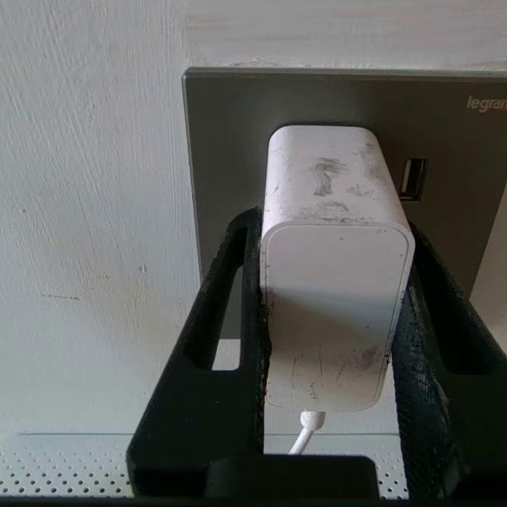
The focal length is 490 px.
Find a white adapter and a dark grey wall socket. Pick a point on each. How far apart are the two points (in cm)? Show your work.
White adapter: at (337, 244), depth ≈ 9.5 cm
Dark grey wall socket: at (444, 119), depth ≈ 12.9 cm
Difference in the image plane ≈ 4.7 cm
Depth difference = 12.9 - 9.5 = 3.4 cm
Total distance = √(difference in the image plane² + depth difference²) = √(4.7² + 3.4²) = 5.8 cm
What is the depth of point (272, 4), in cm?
11.9
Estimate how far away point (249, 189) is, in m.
0.139
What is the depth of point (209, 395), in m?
0.075
